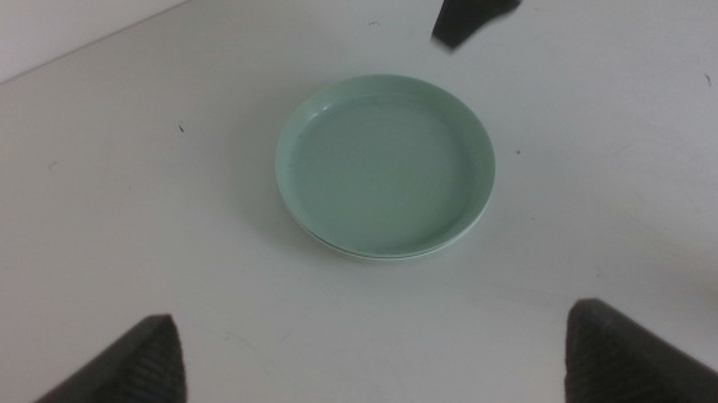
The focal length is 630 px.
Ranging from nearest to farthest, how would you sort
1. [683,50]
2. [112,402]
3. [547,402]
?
1. [112,402]
2. [547,402]
3. [683,50]

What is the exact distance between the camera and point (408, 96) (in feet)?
1.93

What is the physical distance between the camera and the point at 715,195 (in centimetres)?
53.8

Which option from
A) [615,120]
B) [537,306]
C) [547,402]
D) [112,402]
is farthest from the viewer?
[615,120]

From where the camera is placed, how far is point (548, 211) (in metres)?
0.53

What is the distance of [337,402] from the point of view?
45.4cm

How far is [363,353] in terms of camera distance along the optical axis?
472mm

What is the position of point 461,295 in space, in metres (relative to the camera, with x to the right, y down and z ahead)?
(0.080, 0.074, 0.495)

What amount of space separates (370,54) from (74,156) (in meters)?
0.30

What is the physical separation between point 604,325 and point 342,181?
1.467 ft

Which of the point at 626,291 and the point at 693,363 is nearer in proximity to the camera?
the point at 693,363

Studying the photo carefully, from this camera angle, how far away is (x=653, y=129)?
0.58 meters

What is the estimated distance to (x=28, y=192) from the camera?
21.67 inches

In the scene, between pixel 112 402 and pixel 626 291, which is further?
pixel 626 291

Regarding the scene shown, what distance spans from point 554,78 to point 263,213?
311 millimetres

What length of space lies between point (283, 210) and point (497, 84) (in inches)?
9.67

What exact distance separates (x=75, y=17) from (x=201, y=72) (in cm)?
12.5

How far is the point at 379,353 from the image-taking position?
47.2 centimetres

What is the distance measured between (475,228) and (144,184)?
0.949 ft

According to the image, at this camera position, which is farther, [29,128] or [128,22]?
[128,22]

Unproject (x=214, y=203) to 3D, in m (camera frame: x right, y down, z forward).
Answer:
(-0.124, 0.002, 0.543)

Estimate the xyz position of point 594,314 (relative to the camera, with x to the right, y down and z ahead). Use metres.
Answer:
(0.039, 0.019, 0.105)

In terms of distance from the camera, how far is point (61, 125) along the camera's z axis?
0.59 metres
